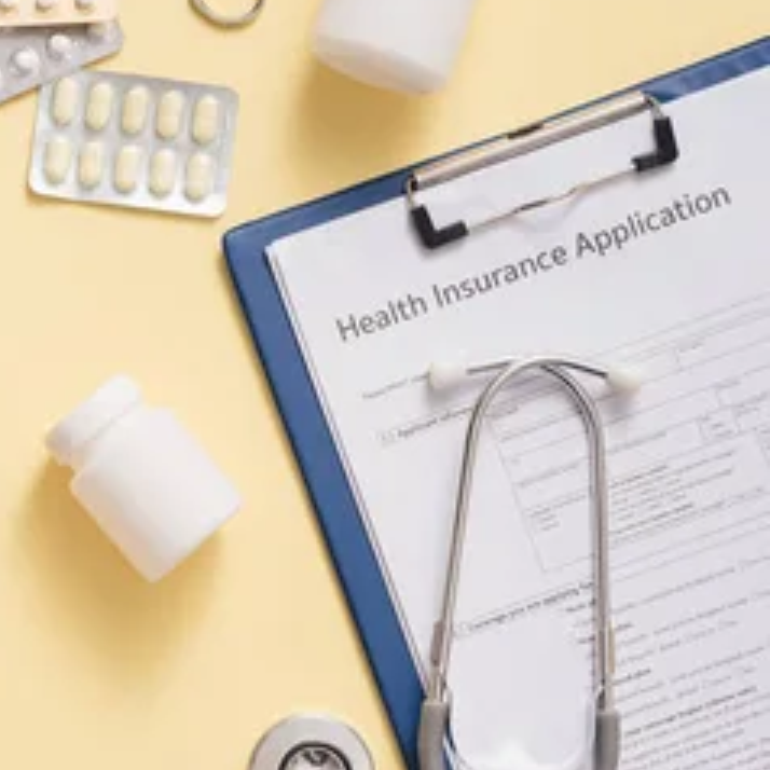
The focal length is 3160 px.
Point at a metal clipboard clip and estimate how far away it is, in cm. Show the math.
Pixel: (532, 147)
Opposite edges: (409, 208), (668, 118)
Size in the image = sqrt((668 - 409)^2 + (208 - 118)^2) = 274 px
Actual size ≈ 9.6 cm
Depth = focal length * actual size / size in the image = 3160 * 9.6 / 274 = 110.7 cm
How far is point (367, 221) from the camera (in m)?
1.11
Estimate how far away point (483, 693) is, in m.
1.11
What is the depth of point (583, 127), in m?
1.11
